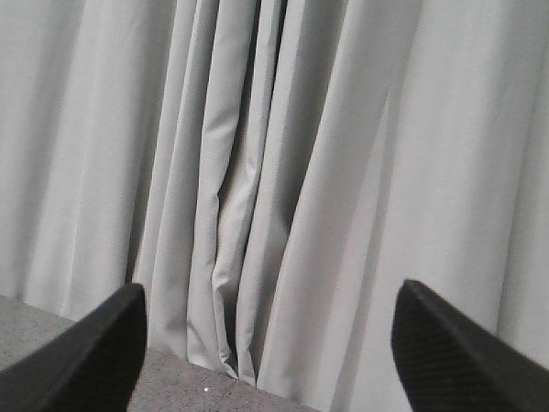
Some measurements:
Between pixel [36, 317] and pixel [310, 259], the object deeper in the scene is pixel [36, 317].
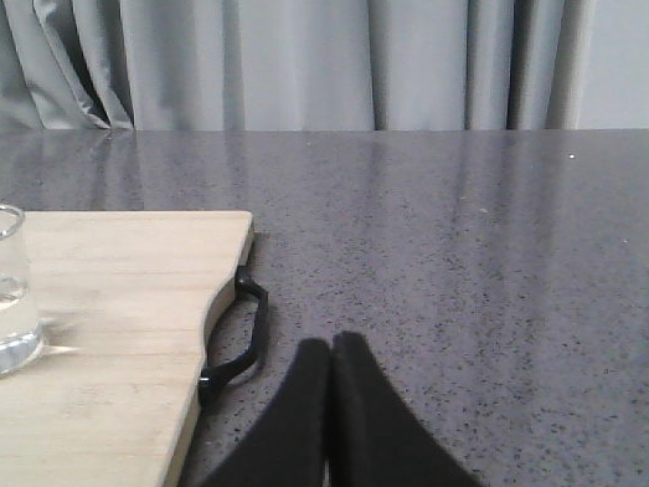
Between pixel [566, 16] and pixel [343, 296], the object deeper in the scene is pixel [566, 16].
